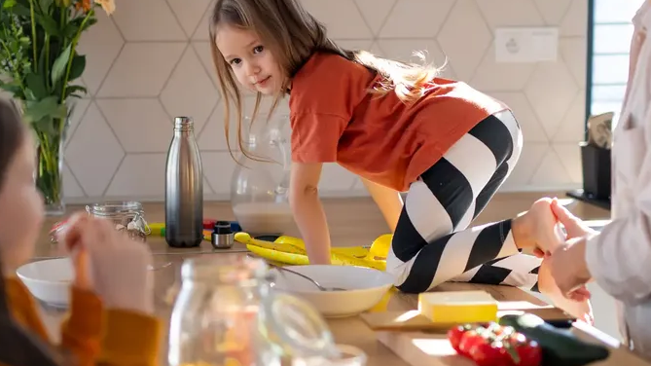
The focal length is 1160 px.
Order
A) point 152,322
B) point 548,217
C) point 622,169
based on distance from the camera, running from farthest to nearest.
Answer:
1. point 548,217
2. point 622,169
3. point 152,322

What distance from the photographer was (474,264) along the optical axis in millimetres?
2017

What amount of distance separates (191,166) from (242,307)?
1180mm

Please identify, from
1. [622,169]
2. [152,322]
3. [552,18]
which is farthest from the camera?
[552,18]

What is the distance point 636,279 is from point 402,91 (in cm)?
108

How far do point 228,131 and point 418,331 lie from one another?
4.46 ft

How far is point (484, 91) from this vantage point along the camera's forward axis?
10.1 ft

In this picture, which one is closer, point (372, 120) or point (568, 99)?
point (372, 120)

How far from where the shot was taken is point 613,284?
1.43 m

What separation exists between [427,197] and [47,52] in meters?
1.01

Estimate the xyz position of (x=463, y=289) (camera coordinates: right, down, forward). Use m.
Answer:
(0.23, 0.17, 1.92)

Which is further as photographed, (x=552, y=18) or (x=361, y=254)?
(x=552, y=18)

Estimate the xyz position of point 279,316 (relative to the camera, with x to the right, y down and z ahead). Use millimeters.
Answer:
(-47, 137, 1187)

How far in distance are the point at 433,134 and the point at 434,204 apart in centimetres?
17

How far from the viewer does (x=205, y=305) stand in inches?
45.6

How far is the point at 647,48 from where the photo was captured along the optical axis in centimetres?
144

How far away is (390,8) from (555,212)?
1322 millimetres

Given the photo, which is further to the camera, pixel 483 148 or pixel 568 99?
pixel 568 99

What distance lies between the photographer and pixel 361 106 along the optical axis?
2.41m

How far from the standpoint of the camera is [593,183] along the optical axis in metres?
2.82

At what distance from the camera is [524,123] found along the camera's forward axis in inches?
123

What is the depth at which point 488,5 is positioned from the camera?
10.1 ft

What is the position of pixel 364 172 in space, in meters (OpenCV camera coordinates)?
(0.08, -0.02, 2.44)
